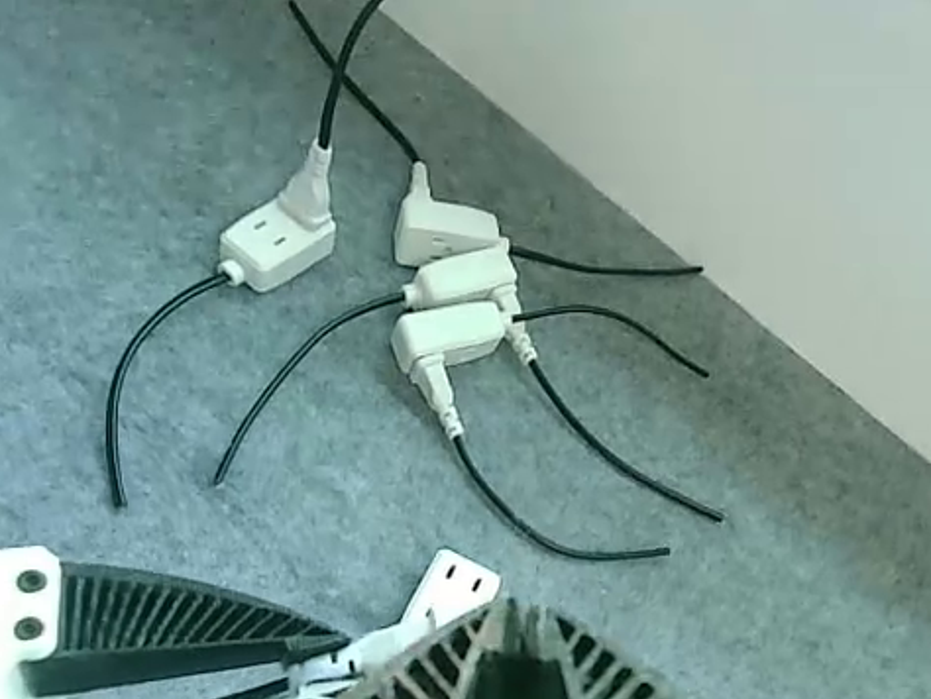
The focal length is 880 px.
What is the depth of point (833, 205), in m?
0.460
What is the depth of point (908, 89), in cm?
40.6
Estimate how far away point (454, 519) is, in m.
0.397
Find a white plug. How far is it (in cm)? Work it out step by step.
Position in the image: (433, 228)
Edge pixels: (409, 265), (453, 205)
Size in pixels = sqrt((453 - 409)**2 + (265 - 205)**2) = 74 px
True size ~ 3.7 cm
Depth = focal length * true size / size in pixels = 880 * 3.7 / 74 = 44.0 cm
